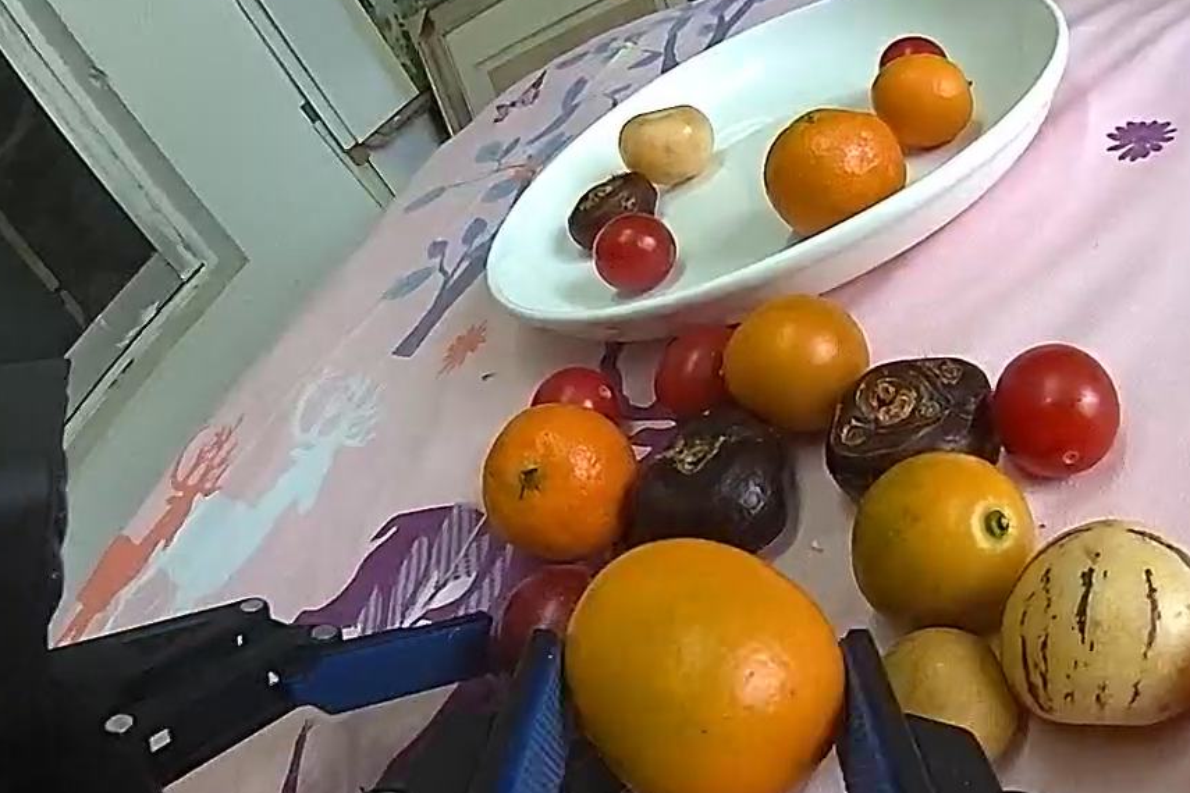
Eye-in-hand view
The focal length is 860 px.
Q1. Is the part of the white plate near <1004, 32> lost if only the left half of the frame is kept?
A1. yes

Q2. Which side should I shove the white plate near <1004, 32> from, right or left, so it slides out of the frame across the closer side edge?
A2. left

